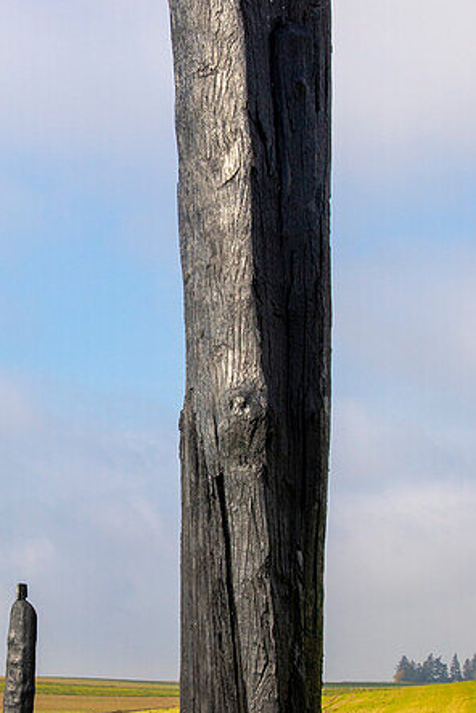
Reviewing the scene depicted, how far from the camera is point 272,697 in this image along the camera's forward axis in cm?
410

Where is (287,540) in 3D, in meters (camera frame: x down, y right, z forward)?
(0.71, 0.18, 4.28)

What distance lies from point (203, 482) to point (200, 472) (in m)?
0.04

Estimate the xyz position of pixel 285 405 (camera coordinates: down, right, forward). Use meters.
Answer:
(0.20, 0.18, 4.41)

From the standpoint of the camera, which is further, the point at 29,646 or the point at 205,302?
the point at 29,646

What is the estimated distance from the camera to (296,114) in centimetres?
476

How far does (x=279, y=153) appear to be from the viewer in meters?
4.67

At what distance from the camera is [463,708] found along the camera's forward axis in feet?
147

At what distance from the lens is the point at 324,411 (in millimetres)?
4541

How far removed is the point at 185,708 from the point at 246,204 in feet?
6.67

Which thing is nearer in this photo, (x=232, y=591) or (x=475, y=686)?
(x=232, y=591)

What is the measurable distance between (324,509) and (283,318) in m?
0.78

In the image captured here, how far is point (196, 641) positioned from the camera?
4.29 metres

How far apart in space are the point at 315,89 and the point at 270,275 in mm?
921

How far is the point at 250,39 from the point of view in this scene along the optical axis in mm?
4672

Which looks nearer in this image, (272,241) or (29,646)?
(272,241)

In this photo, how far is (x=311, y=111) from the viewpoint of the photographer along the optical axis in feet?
15.8

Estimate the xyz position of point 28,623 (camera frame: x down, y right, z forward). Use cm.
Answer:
(548, -430, 2214)

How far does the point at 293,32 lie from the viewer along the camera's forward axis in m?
4.84

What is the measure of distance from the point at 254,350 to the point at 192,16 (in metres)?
1.49

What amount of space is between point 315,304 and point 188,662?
1.53 meters

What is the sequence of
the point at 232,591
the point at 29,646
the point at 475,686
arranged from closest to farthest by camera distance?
the point at 232,591 → the point at 29,646 → the point at 475,686

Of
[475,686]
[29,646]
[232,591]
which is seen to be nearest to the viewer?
[232,591]
